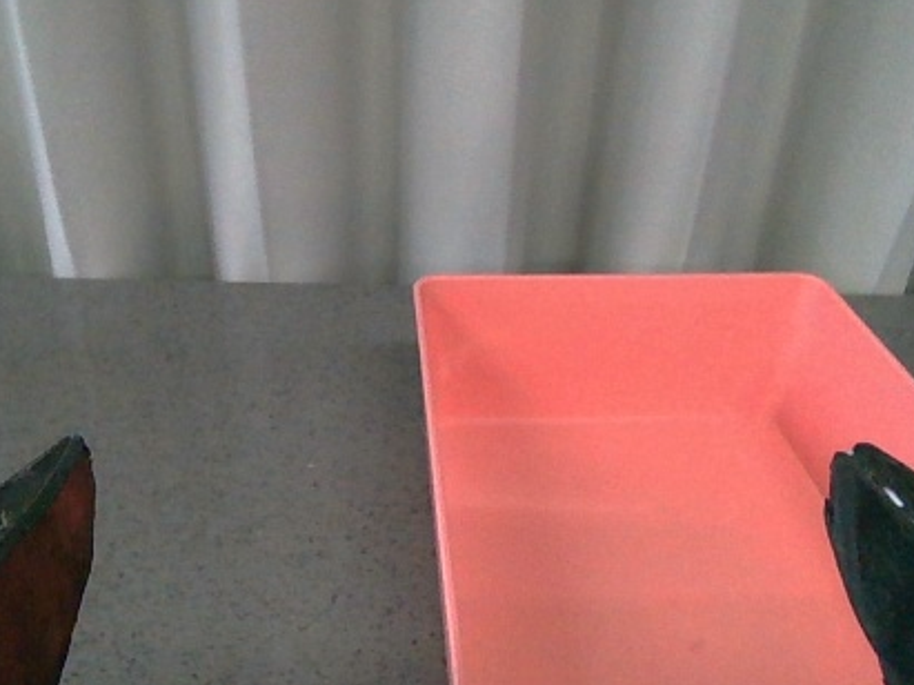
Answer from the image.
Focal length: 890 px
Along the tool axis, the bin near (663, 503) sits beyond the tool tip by 11 in.
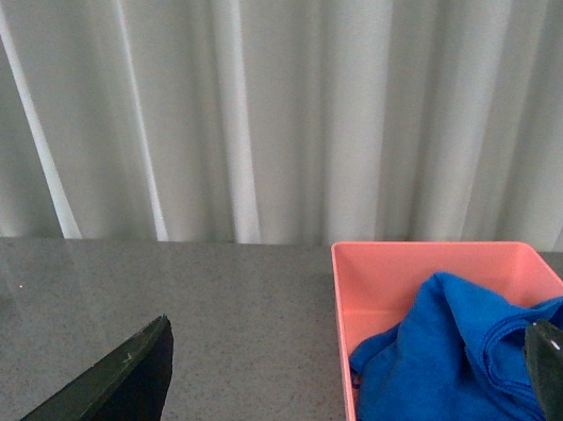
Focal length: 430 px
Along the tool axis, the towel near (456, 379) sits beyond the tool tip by 8 in.
